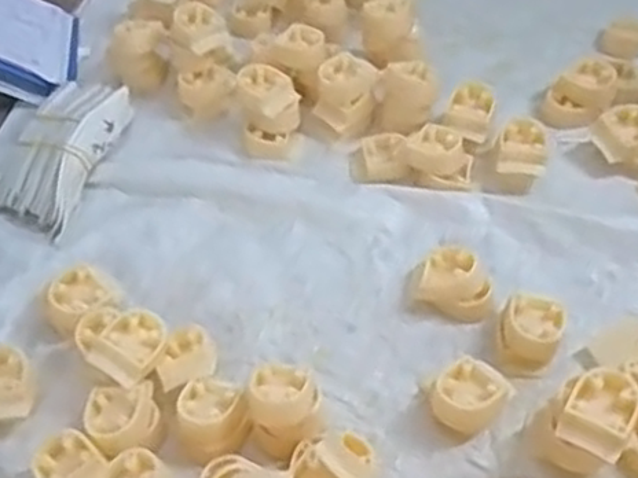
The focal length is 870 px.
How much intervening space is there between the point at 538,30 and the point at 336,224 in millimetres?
390

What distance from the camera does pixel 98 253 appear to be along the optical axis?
82.7cm

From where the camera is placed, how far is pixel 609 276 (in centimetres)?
78.3

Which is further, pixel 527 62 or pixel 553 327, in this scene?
pixel 527 62

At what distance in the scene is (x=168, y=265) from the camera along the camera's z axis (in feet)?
2.659

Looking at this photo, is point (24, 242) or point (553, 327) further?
point (24, 242)

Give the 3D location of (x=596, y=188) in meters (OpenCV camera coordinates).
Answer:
(0.274, -0.050, 0.865)

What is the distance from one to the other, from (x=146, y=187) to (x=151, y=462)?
0.344 m

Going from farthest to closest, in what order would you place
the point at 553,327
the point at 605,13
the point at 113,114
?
the point at 605,13, the point at 113,114, the point at 553,327

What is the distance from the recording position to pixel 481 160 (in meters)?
0.875

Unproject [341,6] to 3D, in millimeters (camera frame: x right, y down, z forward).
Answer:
(26, -272, 1012)

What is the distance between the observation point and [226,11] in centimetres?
107.7

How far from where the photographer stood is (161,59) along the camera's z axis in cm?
97.2

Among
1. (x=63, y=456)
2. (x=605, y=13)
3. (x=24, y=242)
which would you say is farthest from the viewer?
(x=605, y=13)

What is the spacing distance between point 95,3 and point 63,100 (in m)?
0.260

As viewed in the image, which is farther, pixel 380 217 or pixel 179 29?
pixel 179 29

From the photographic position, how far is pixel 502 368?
72.6cm

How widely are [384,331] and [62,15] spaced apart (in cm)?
59.4

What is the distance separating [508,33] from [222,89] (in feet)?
1.147

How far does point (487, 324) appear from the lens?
2.478 feet

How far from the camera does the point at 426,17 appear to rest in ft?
3.510

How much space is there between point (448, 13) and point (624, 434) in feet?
2.046

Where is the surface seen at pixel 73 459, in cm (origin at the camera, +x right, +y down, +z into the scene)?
(-18.5, 16.7, 65.3)
